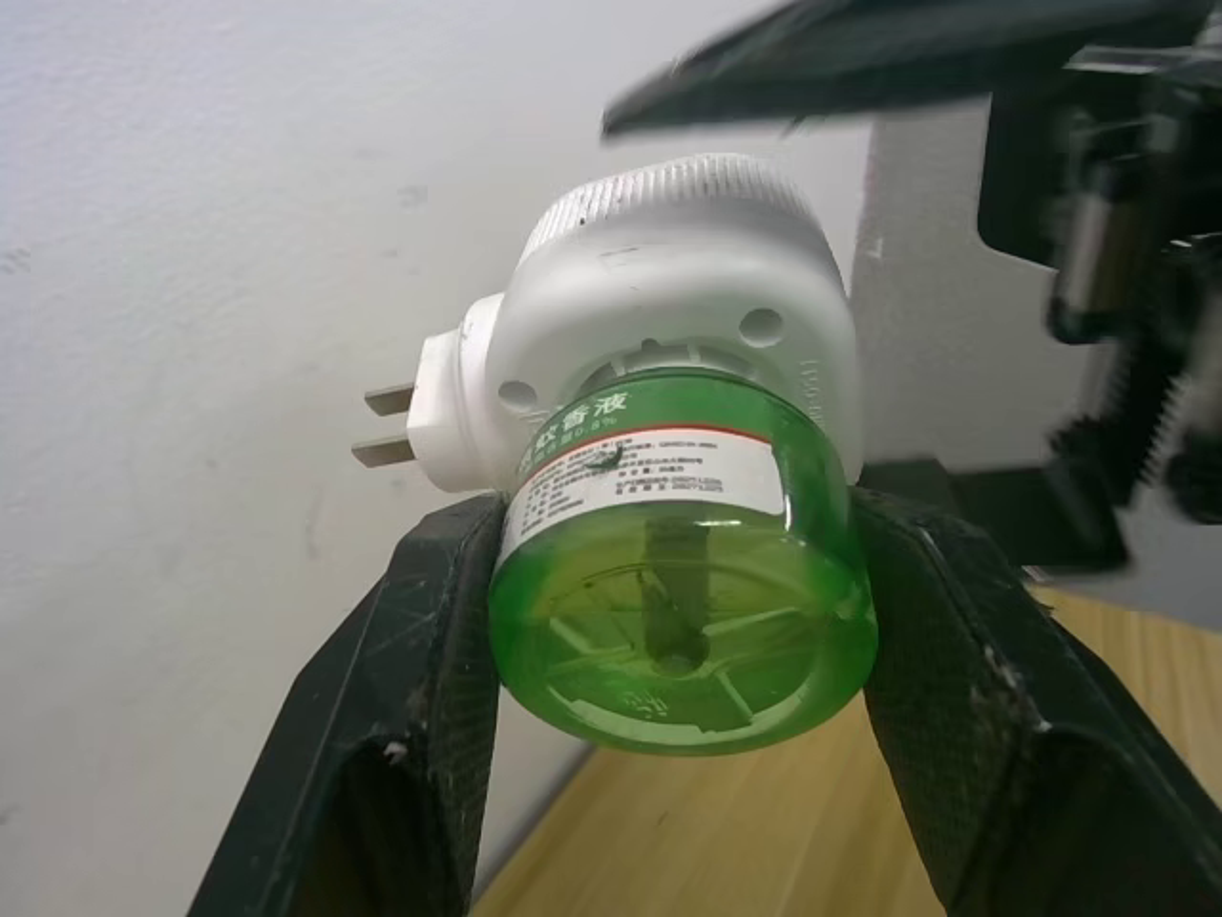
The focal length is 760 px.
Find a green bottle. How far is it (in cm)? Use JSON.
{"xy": [680, 606], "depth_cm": 7.6}
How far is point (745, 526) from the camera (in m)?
0.070
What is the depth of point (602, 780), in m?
0.342
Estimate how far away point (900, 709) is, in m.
0.077
